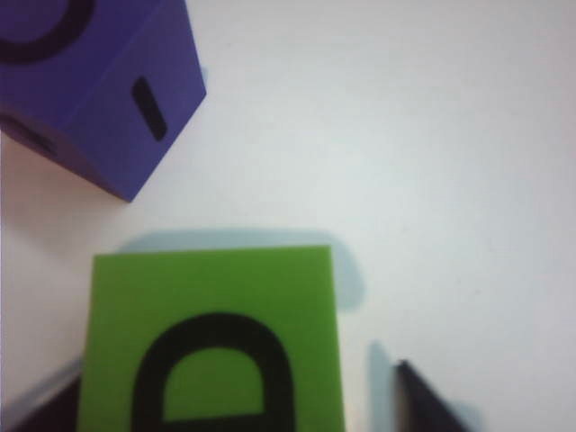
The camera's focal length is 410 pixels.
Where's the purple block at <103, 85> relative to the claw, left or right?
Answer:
left
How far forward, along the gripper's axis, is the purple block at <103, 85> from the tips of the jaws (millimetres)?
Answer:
38 mm
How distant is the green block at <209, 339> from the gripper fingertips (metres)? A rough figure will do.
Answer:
0.02 m
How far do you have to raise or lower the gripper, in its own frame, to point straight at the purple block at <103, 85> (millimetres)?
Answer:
57 mm up
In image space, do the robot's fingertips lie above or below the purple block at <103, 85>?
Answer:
below
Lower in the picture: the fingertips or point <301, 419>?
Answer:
point <301, 419>
